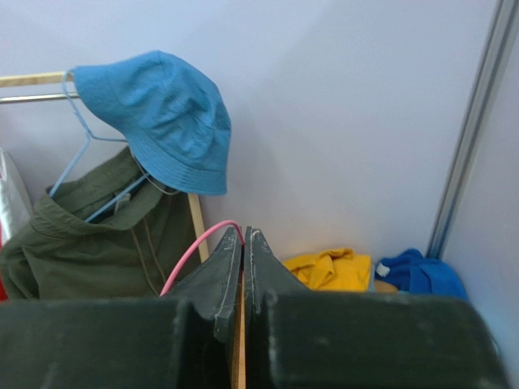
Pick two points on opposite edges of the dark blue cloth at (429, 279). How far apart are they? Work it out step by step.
Physical size ~ 19.7 cm
Opposite edges: (383, 258), (466, 296)
Size in the image = sqrt((466 - 383)**2 + (296 - 258)**2) = 91 px
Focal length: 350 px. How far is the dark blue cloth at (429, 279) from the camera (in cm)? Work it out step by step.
Distance = focal length * physical size / size in the image = 350 * 19.7 / 91 = 75.8 cm
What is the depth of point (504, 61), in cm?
58.2
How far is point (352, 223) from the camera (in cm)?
83.1
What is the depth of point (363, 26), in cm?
59.1
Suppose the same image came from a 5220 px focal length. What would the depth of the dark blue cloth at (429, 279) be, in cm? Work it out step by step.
Distance = focal length * physical size / size in the image = 5220 * 19.7 / 91 = 1130.0 cm
